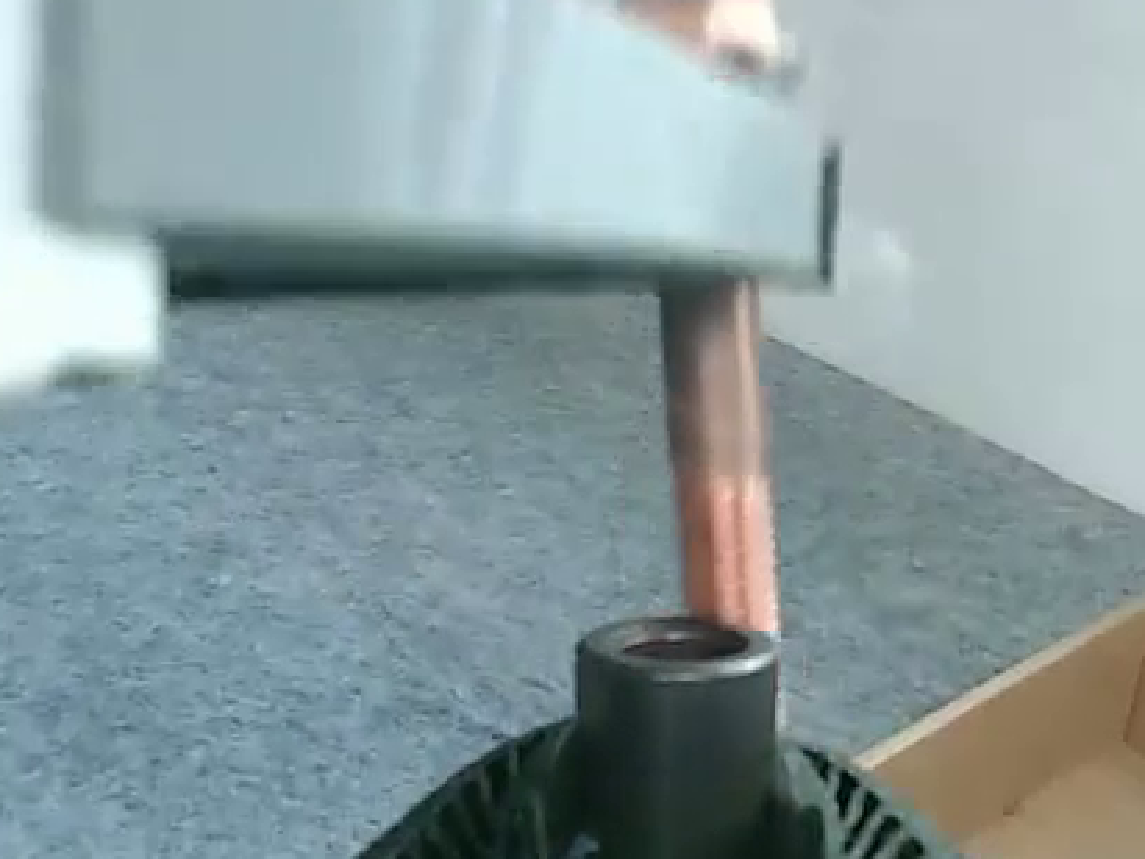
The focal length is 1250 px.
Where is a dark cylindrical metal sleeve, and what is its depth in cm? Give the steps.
Pixel: (673, 763)
Opposite edges: (582, 831), (768, 831)
Apparent size = 768 − 582 = 186 px
True size ≈ 1.7 cm
Depth = focal length × true size / apparent size = 1250 × 1.7 / 186 = 11.4 cm
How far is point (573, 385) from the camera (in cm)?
56.1
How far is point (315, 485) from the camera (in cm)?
44.9
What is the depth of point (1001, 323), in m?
0.55
